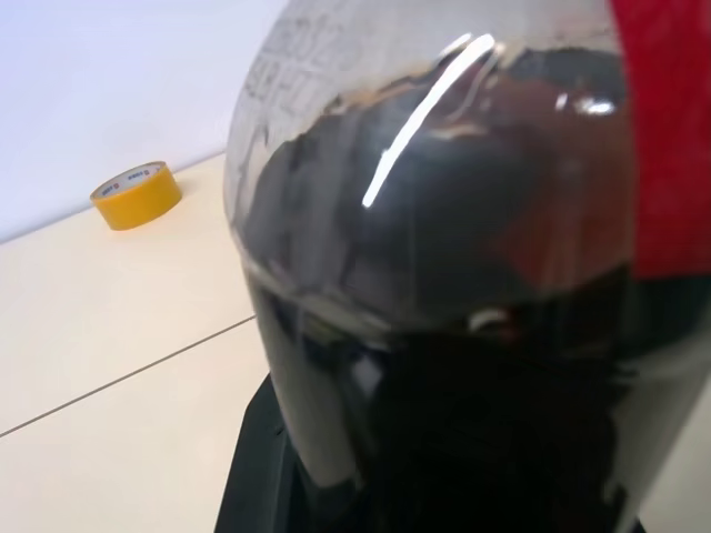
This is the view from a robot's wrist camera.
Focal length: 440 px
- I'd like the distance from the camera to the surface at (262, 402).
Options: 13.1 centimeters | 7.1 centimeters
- 7.1 centimeters
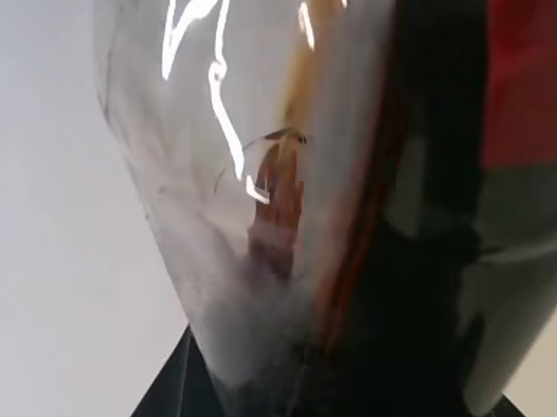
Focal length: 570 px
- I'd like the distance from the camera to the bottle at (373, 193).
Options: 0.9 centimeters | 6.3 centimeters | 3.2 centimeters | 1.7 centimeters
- 6.3 centimeters
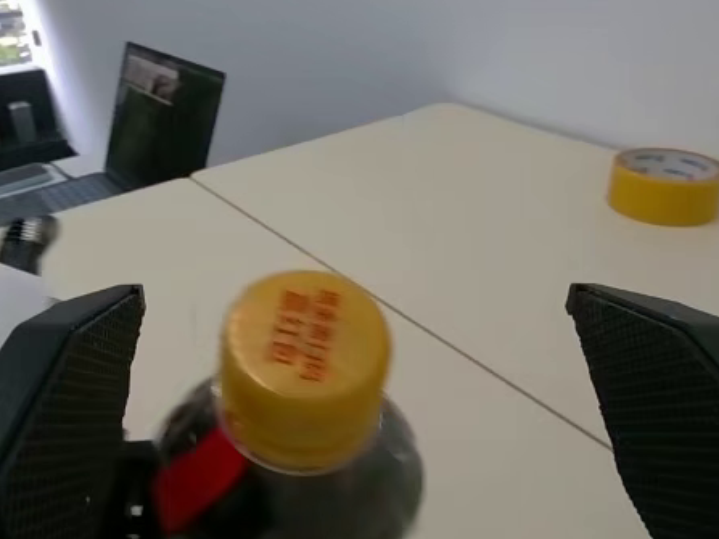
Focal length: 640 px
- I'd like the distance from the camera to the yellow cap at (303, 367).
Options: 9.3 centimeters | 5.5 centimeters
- 9.3 centimeters
